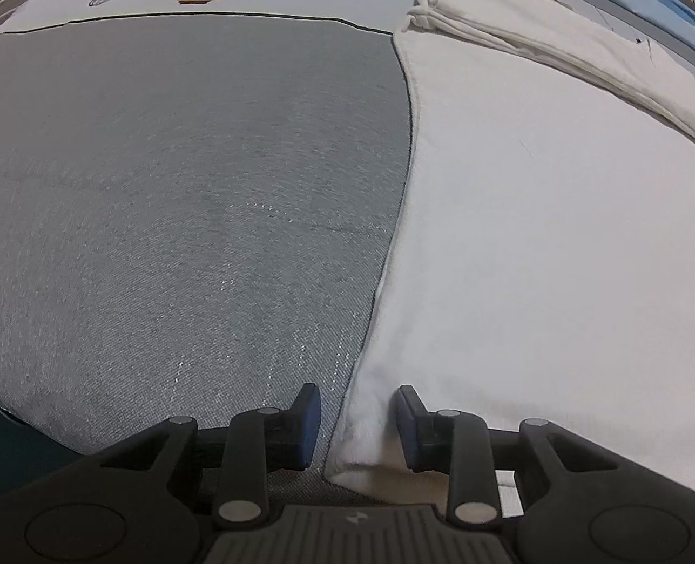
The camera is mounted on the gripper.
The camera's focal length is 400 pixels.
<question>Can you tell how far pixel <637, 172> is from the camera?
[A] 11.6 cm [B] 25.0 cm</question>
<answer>B</answer>
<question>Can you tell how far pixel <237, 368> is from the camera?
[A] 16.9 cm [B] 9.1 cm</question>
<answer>A</answer>
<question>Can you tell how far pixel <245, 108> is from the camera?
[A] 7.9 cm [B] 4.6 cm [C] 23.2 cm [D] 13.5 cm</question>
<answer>C</answer>
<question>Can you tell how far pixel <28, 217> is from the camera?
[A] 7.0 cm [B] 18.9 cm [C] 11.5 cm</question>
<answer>B</answer>
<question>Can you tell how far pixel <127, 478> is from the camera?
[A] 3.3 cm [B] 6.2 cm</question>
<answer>B</answer>
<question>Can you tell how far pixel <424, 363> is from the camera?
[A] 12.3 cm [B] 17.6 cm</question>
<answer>B</answer>
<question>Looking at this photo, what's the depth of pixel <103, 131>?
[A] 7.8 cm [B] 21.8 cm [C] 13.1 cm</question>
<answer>B</answer>
